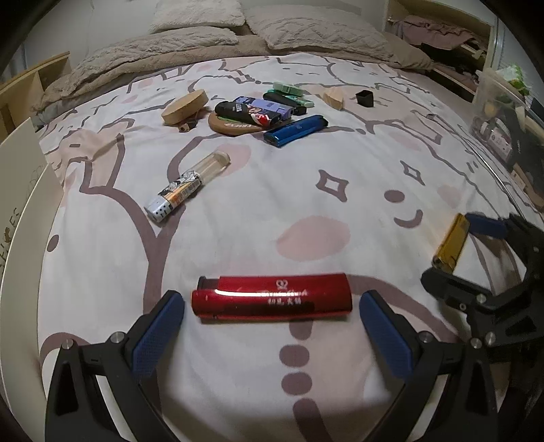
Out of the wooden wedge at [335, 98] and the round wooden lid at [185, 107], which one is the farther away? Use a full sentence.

Depth comparison of the wooden wedge at [335, 98] and the round wooden lid at [185, 107]: the farther is the wooden wedge.

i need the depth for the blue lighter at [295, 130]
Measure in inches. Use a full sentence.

Measured from the camera, the blue lighter at [295, 130] is 7.4 in away.

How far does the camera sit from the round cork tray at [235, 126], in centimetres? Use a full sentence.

The round cork tray at [235, 126] is at a depth of 19.2 cm.

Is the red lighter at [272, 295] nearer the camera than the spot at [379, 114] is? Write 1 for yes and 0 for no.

1

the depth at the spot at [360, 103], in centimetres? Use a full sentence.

The estimated depth of the spot at [360, 103] from the camera is 27.7 cm.

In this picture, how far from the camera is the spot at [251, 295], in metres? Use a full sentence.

The spot at [251, 295] sits 0.094 m from the camera.

